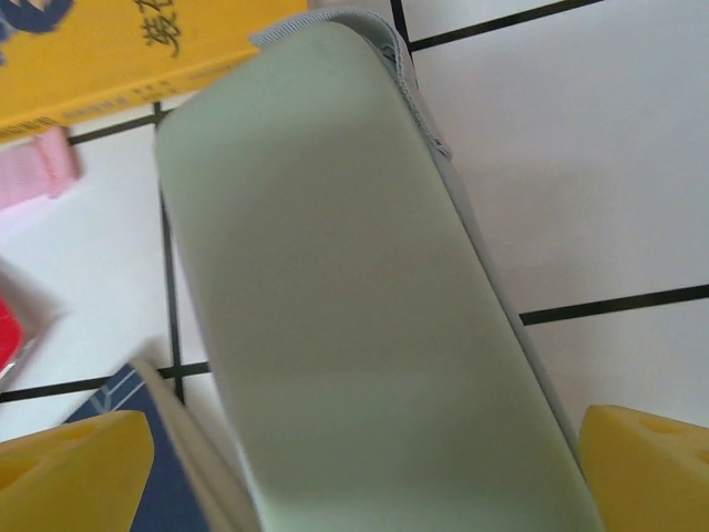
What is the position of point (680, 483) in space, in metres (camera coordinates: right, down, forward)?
(0.049, 0.032, 0.065)

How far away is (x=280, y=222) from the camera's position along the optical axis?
0.370ft

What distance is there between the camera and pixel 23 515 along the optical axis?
0.060m

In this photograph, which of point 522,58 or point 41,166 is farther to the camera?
point 41,166

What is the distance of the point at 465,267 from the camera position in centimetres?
10.2

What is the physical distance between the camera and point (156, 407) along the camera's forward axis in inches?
5.80

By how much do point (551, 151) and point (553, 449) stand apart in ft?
0.301

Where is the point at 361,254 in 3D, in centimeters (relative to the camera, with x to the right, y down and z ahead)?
(0.2, -0.4, 10.7)

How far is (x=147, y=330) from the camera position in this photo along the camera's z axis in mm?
161

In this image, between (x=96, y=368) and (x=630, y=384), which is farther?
(x=96, y=368)

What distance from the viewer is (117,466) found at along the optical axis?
8.2cm

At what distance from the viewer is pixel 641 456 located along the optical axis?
0.073 m

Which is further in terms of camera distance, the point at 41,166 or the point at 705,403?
the point at 41,166

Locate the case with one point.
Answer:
(332, 277)

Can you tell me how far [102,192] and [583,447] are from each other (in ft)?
0.602

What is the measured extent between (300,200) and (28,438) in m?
0.074

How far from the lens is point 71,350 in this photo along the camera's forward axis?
0.167m
